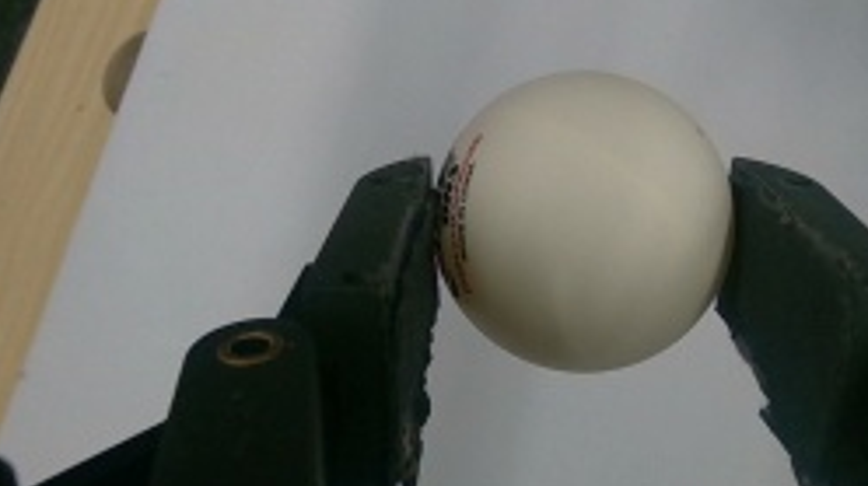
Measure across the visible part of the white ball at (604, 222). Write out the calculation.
True size ≈ 3.2 cm
Edges: (439, 222), (729, 222)
Size in the image = 729 − 439 = 290 px
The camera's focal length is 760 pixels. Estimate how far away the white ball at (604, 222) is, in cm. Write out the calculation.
Depth = focal length × true size ÷ size in the image = 760 × 3.2 ÷ 290 = 8.4 cm
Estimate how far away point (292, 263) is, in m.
0.316
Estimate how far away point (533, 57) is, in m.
0.318
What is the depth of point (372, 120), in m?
0.327
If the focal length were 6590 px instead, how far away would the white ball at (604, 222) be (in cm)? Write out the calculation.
Depth = focal length × true size ÷ size in the image = 6590 × 3.2 ÷ 290 = 72.7 cm
